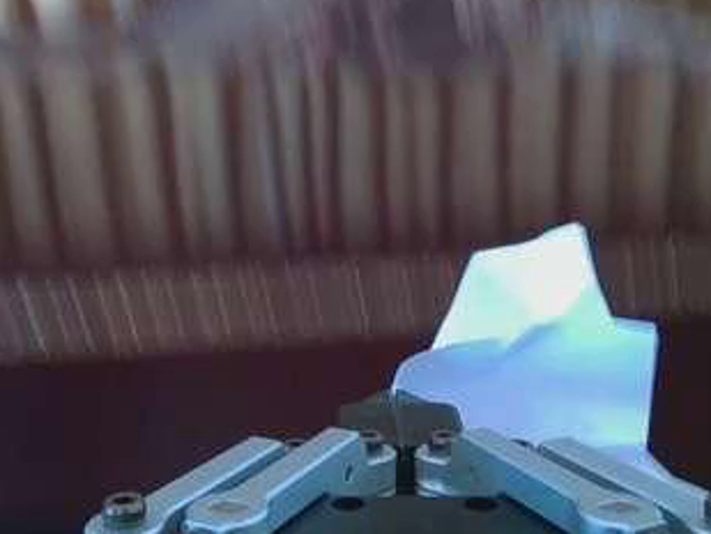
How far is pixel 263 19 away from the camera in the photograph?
1.708 meters

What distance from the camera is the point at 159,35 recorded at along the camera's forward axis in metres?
1.859

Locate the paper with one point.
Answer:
(544, 344)

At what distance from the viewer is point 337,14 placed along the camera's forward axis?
1691 millimetres

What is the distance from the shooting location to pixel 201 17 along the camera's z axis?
1883mm

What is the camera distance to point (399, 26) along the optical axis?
66.61 inches

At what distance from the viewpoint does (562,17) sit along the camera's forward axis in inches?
67.30
